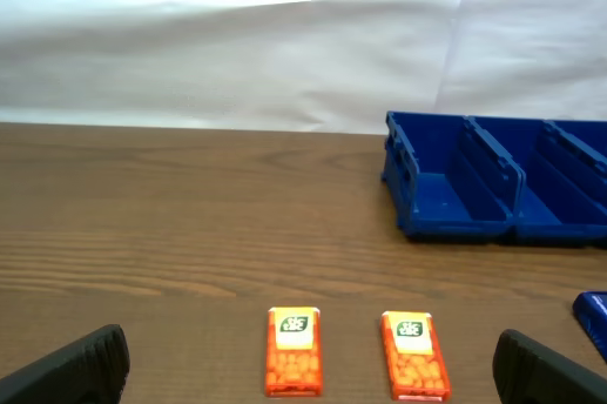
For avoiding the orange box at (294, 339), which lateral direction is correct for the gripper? right
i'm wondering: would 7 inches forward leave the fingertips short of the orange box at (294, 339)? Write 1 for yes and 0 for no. 0
